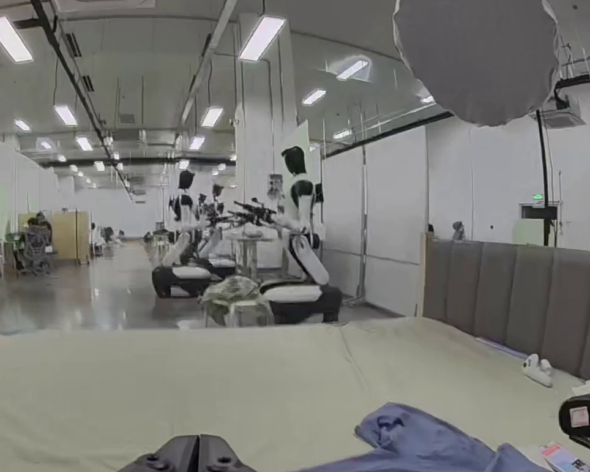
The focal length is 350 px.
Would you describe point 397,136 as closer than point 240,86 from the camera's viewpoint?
Yes

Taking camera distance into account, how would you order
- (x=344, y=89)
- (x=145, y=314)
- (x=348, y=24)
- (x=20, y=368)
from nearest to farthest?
(x=20, y=368) → (x=145, y=314) → (x=348, y=24) → (x=344, y=89)

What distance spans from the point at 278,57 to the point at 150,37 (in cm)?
275.1

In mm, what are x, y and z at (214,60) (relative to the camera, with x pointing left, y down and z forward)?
(1557, -3981, 7141)

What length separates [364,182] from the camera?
3.979 metres

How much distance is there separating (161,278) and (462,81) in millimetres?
3603

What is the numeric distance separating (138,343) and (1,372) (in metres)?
0.430

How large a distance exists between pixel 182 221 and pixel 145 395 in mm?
3583

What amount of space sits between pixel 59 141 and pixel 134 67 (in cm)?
265.6

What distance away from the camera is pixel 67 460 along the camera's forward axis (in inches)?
14.12

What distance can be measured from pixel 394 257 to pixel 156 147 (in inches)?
283.65

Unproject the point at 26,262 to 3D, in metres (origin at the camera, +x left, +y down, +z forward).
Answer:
(5.247, 0.382, 5.432)

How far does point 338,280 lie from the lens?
4.489 metres

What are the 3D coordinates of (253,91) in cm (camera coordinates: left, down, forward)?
(69.2, -287.9, 659.3)

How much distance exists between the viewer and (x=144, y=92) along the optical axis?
26.765 ft

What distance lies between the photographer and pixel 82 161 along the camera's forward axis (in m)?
7.202

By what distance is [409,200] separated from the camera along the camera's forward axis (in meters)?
3.257

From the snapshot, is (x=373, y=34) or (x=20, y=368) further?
(x=373, y=34)

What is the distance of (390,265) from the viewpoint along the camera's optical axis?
3.535 metres

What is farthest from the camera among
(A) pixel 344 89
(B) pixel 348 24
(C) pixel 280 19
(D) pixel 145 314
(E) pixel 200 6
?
(A) pixel 344 89

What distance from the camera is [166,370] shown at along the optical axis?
0.772m

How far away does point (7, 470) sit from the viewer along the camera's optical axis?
0.289m

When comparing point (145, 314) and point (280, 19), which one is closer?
point (145, 314)
